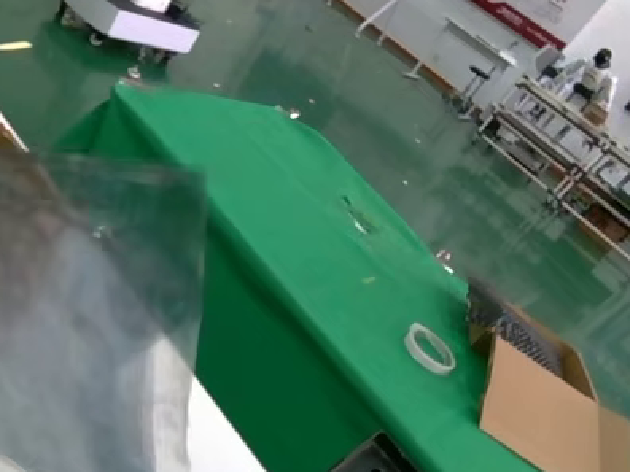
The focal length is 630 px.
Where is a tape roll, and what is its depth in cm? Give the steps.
Pixel: (428, 345)
Edges: (406, 333), (455, 369)
Apparent size = √((455 - 406)² + (369 - 333)²) = 61 px
Actual size ≈ 9.8 cm
Depth = focal length × actual size / apparent size = 630 × 9.8 / 61 = 101.2 cm
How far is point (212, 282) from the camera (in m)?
1.004
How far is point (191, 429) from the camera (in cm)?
59.2
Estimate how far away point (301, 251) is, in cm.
104.1
